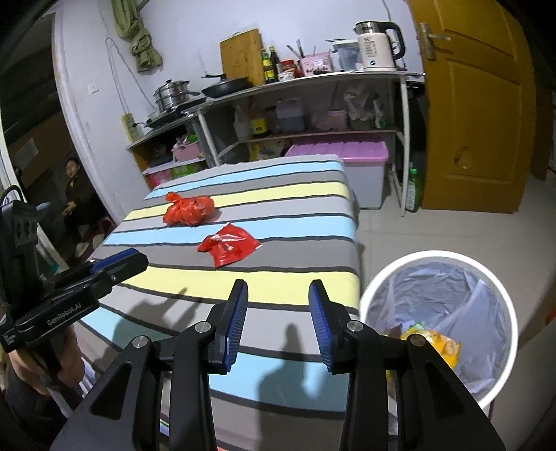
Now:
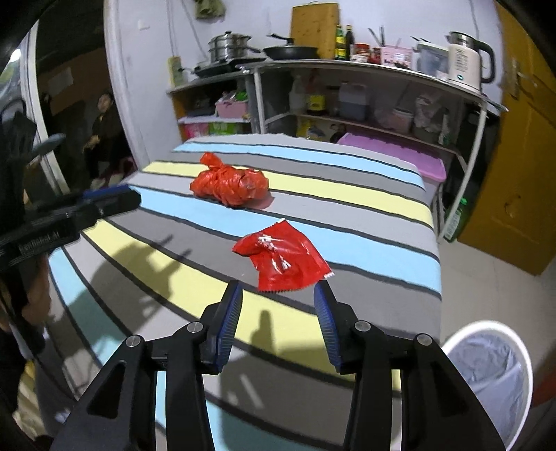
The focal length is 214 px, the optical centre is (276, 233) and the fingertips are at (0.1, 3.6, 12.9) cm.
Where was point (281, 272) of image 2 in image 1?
[227, 253]
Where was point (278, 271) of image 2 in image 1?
[225, 252]
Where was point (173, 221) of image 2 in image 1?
[156, 246]
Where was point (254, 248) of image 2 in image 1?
[209, 244]
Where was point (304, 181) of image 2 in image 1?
[243, 195]
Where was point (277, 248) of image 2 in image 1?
[224, 240]
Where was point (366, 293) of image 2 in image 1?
[286, 250]
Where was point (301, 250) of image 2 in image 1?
[240, 238]
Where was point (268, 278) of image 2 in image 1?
[219, 258]
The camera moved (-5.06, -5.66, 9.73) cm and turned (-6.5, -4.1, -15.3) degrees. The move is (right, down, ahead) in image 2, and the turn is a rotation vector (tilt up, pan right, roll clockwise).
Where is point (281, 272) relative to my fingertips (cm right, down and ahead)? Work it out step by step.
Same point in image 1: (227, 253)
Lens distortion: small
Without the rotation = (227, 253) rotated by (6.5, 4.1, 15.3) degrees = (242, 217)
Disparity in y = 217 - 272 = -55 px
Pixels from centre = 217 - 233 = -16 px
Depth = (focal length * move down - pixels from centre * move ahead) / disparity = (214 * (-5.66) - (-16) * 9.73) / (-55) = (-1211.24 - (-155.68)) / (-55) = -1055.56 / (-55) = 19.2 cm
Right of the camera = (x - centre x) * depth / focal length = (281 - 276) * 19.2 / 214 = 0.4 cm
Down from the camera = (y - centre y) * depth / focal length = (272 - 233) * 19.2 / 214 = 3.5 cm
Offset = (right, down, depth) - fingertips = (0.4, 3.5, 19.2) - (0.1, 3.6, 12.9) = (0.3, -0.1, 6.3) cm
Would closing now pinch that exact spot? no
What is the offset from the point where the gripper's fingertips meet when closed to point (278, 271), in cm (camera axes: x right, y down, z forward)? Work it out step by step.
Same point in image 1: (225, 252)
Lens distortion: small
Without the rotation = (225, 252) rotated by (6.5, 4.1, 15.3) degrees = (241, 216)
Disparity in y = 216 - 271 = -55 px
Pixels from centre = 216 - 233 = -17 px
Depth = (focal length * move down - pixels from centre * move ahead) / disparity = (214 * (-5.66) - (-17) * 9.73) / (-55) = (-1211.24 - (-165.41)) / (-55) = -1045.83 / (-55) = 19.0 cm
Right of the camera = (x - centre x) * depth / focal length = (278 - 276) * 19.0 / 214 = 0.2 cm
Down from the camera = (y - centre y) * depth / focal length = (271 - 233) * 19.0 / 214 = 3.4 cm
Offset = (right, down, depth) - fingertips = (0.2, 3.4, 19.0) - (0.1, 3.6, 12.9) = (0.1, -0.2, 6.1) cm
Would closing now pinch that exact spot? no
